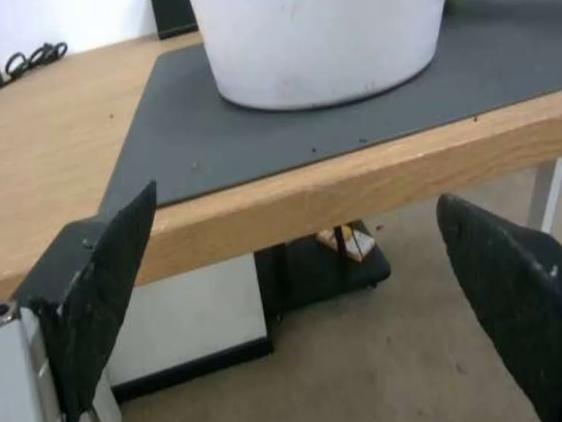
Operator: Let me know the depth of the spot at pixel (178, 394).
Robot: The depth is 1.077 m.
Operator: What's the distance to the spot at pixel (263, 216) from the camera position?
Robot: Somewhere near 0.197 m.
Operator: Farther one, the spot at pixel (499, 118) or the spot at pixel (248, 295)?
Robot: I think the spot at pixel (248, 295).
